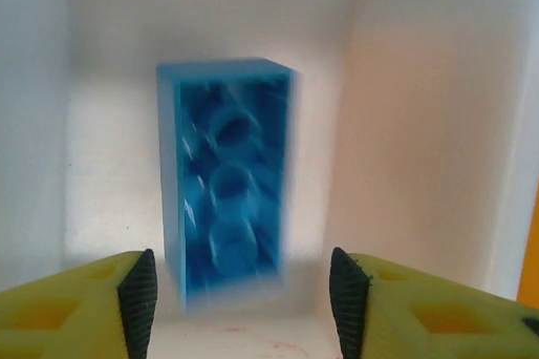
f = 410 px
Along the gripper's pointing direction, the white bin at (8, 82) lies ahead of the fingertips by 1.7 inches.
Straight-line range from the fingertips to the blue brick at (227, 175): 1.1 inches.
I need to move sideways to line up with the white bin at (8, 82), and the move is 2.7 inches to the left.
